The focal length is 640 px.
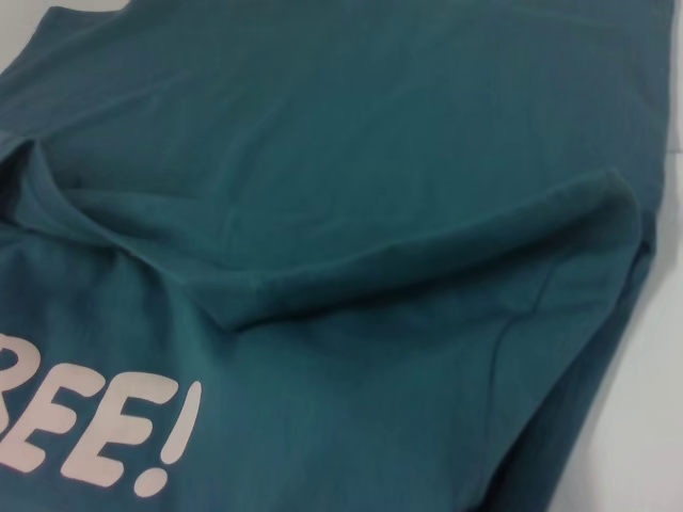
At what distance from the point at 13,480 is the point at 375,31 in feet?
1.17

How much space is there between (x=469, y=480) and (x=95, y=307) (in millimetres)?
215

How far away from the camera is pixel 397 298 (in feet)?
0.98

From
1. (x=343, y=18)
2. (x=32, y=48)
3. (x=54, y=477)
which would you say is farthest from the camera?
(x=32, y=48)

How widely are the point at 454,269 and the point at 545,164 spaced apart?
0.09m

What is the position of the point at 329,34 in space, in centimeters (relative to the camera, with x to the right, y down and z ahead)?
(-1.4, -16.5, 47.8)

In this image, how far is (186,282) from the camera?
331mm

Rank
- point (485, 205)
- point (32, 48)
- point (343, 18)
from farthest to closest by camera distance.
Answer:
point (32, 48) > point (343, 18) > point (485, 205)

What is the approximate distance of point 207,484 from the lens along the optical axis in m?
0.26

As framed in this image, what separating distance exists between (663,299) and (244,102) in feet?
0.96

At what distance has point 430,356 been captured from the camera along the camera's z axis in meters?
0.27

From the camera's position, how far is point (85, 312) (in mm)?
342

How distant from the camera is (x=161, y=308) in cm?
33.2

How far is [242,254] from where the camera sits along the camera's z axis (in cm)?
34.6

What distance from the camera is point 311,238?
0.34 meters

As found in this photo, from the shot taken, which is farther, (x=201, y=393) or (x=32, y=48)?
(x=32, y=48)

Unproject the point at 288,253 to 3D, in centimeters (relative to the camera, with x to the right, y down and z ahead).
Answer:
(-3.1, -0.3, 33.8)

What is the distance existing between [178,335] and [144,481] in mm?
74

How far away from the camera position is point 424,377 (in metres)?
0.27

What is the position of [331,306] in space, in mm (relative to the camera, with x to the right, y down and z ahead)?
(-8, 23, 305)

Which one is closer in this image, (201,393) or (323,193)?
(201,393)

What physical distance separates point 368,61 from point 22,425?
0.30m

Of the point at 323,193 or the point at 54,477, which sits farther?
the point at 323,193
